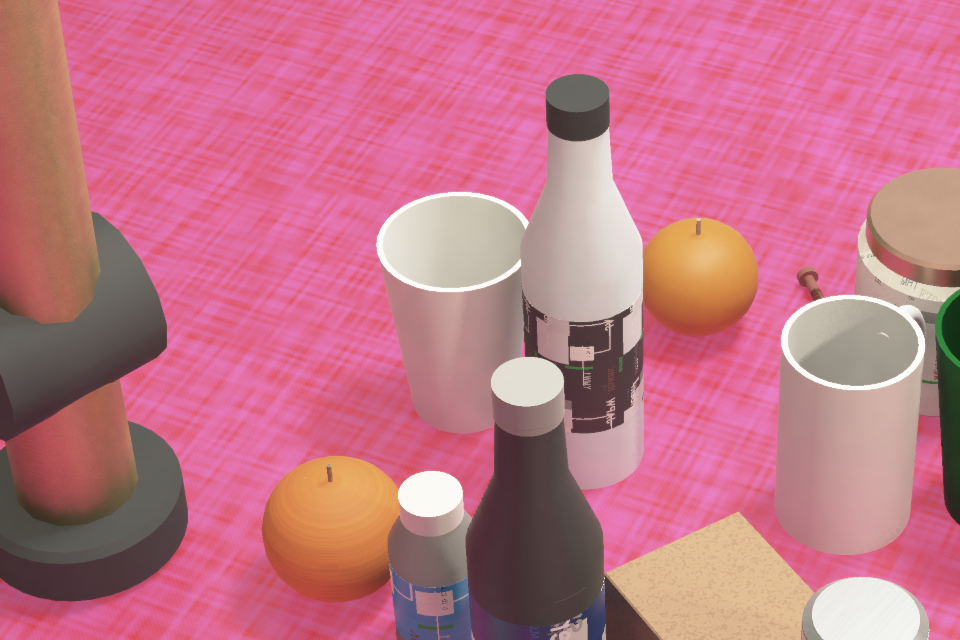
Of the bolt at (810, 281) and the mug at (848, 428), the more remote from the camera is the bolt.
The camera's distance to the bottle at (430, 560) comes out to 1.2 m.
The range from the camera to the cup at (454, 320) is 1.3 m.
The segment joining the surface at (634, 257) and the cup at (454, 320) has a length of 0.1 m.
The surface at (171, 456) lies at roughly 1.3 m from the camera.
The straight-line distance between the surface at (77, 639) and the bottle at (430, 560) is 0.2 m.
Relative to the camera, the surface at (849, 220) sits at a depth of 1.5 m.
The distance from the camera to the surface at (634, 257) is 1.3 m.
